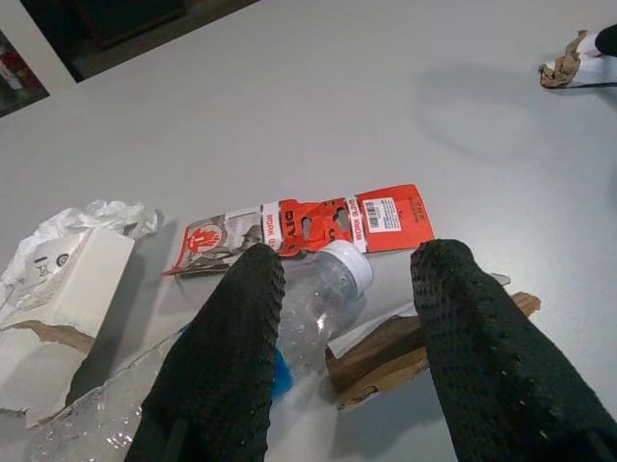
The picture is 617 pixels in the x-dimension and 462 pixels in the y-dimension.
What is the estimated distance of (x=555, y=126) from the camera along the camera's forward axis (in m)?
0.266

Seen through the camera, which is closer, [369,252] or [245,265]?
[245,265]

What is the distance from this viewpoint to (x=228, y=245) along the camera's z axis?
0.823 feet

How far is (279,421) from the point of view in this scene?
17.3 cm

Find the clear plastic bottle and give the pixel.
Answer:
(318, 299)

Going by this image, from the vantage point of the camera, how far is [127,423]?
0.518 ft

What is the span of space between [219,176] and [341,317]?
0.165m

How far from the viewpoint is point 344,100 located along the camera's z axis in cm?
34.5

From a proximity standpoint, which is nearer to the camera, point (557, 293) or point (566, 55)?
point (557, 293)

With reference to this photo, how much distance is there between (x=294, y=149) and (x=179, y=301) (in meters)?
0.148

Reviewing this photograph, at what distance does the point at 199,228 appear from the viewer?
272 mm

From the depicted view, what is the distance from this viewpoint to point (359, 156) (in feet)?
0.948

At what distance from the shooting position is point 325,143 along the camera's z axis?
1.011ft

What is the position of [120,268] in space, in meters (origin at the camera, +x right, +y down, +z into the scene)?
(-0.107, 0.021, 0.220)

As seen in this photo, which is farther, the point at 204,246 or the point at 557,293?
the point at 204,246

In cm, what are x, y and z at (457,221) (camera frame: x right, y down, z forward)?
(8.6, -0.5, 22.9)

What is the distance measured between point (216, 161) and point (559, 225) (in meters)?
0.248

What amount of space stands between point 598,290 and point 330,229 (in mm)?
138
